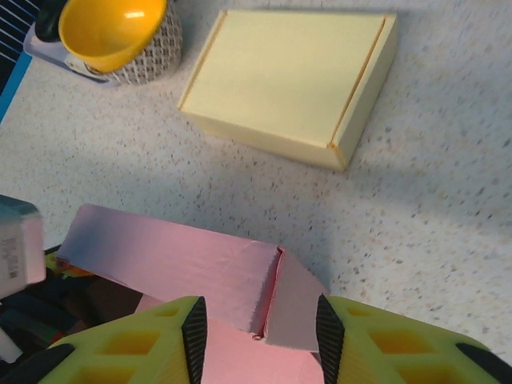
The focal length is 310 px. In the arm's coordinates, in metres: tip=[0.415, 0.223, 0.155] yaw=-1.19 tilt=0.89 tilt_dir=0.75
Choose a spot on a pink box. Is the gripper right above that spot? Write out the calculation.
Pink box: at (258, 290)
Going straight down, the gripper lands at: (345, 309)
Gap right in the picture ≈ -0.018 m
Gap up in the picture ≈ 0.008 m
Picture right, in the arm's axes = (cos(yaw), sin(yaw)) = (cos(-1.19), sin(-1.19)) = (0.372, -0.928)
Picture up, in the arm's axes = (-sin(yaw), cos(yaw)) = (0.928, 0.372)
Move = gap right × picture right + gap up × picture up = -0.018 × (0.372, -0.928) + 0.008 × (0.928, 0.372) = (0.001, 0.020) m
Goal = tip + move = (0.415, 0.223) + (0.001, 0.020) = (0.416, 0.243) m
Distance to move = √(0.001² + 0.020²) = 0.02002 m
Lined up (within 0.02 m)? 0.02002 ≥ 0.02, so no
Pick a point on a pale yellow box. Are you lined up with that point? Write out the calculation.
Pale yellow box: at (285, 83)
Going straight down, the gripper lands at: (345, 309)
Gap right in the picture ≈ -0.019 m
Gap up in the picture ≈ 0.157 m
Picture right, in the arm's axes = (cos(yaw), sin(yaw)) = (cos(-1.19), sin(-1.19)) = (0.372, -0.928)
Picture up, in the arm's axes = (-sin(yaw), cos(yaw)) = (0.928, 0.372)
Move = gap right × picture right + gap up × picture up = -0.019 × (0.372, -0.928) + 0.157 × (0.928, 0.372) = (0.139, 0.076) m
Goal = tip + move = (0.415, 0.223) + (0.139, 0.076) = (0.554, 0.299) m
Distance to move = √(0.139² + 0.076²) = 0.158 m
Lined up (within 0.02 m)? 0.158 ≥ 0.02, so no
